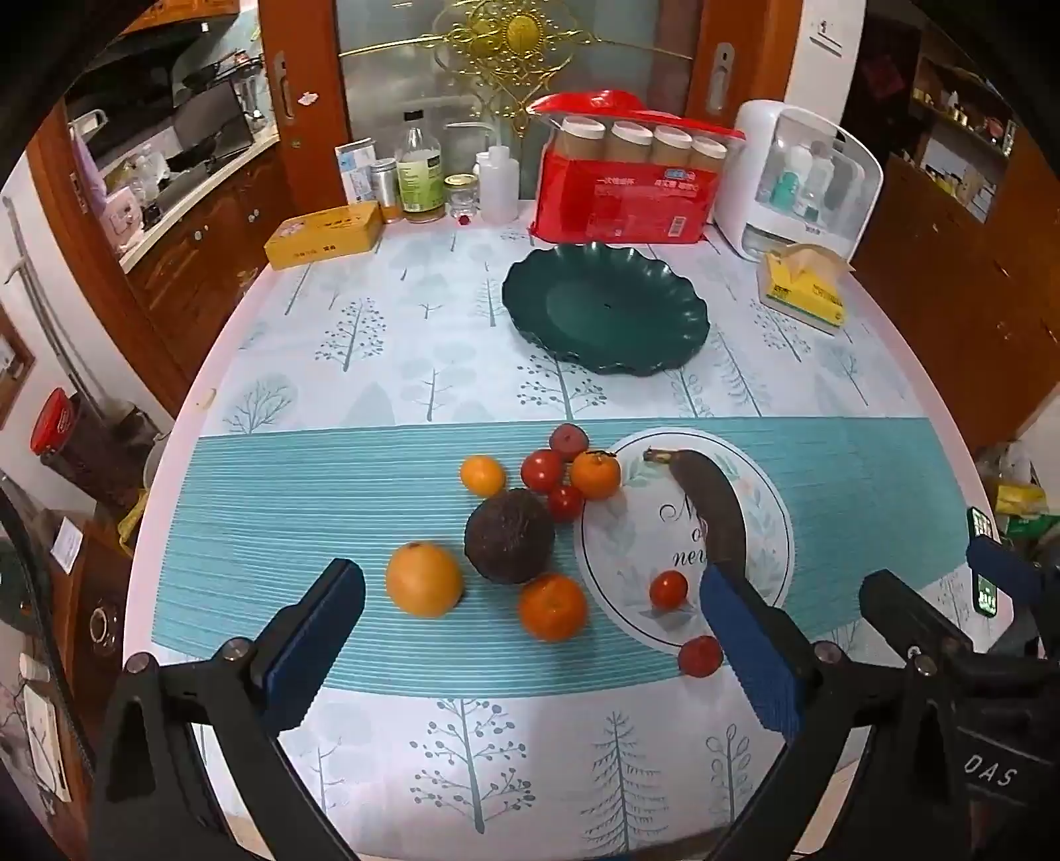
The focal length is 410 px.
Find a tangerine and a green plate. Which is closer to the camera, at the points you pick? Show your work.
Tangerine: at (554, 605), depth ≈ 24.2 cm
Green plate: at (605, 308), depth ≈ 44.7 cm
Compare the depths: 24.2 < 44.7
Answer: tangerine
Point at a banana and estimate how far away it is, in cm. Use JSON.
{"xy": [712, 509], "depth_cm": 29.3}
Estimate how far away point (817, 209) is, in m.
0.448
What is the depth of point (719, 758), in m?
0.207
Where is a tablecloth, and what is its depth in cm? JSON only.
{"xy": [298, 483], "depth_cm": 32.0}
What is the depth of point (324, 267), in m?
0.510
